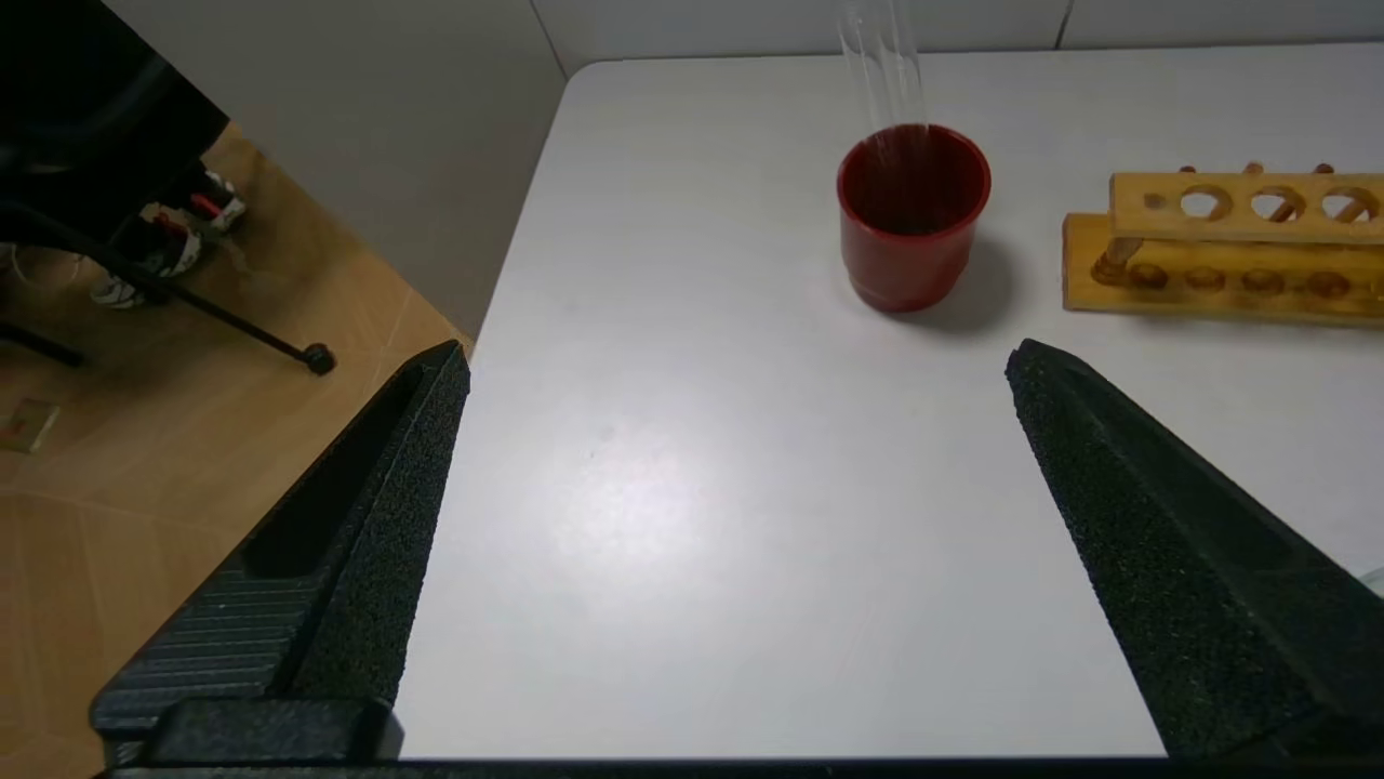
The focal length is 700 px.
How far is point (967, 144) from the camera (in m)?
0.39
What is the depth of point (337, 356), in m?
1.65
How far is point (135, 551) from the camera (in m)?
1.53
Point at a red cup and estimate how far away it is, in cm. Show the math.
Pixel: (915, 171)
Opposite edges: (910, 124), (922, 308)
Size in pixels = √((922 - 910)² + (308 - 124)²) = 184 px
True size ≈ 11.0 cm
Depth = focal length · true size / size in pixels = 700 · 11.0 / 184 = 41.8 cm
